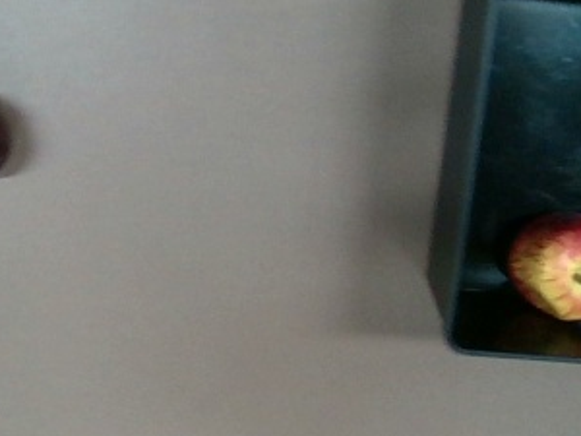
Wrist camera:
Based on this photo, what's the distance between the point at (219, 105) and the point at (545, 16)? [millimeters] Number only.
235
what depth is the point at (285, 413) at
[millimeters] Number only.
599
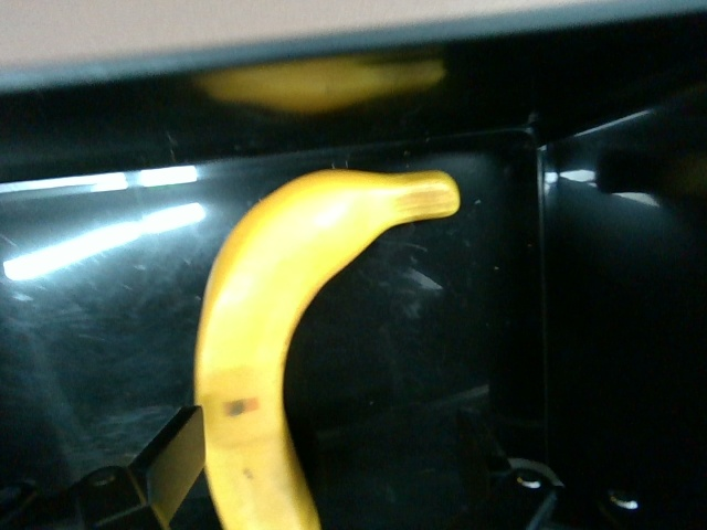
Based on this photo, what's the distance between the point at (313, 383) and the point at (677, 108)? [millimeters] Number only.
160
what depth is the point at (446, 445) at
[millimeters] Number only.
197
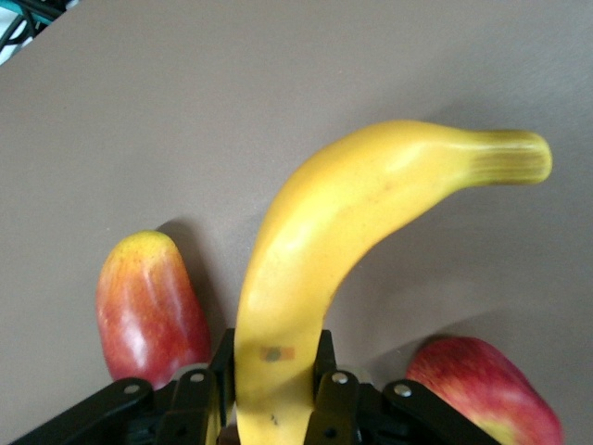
Based on this photo, what's the distance between the point at (435, 51) and the point at (94, 295)? [millimeters] Number only.
296
what depth is the point at (261, 217) at
[millimeters] Number only.
243
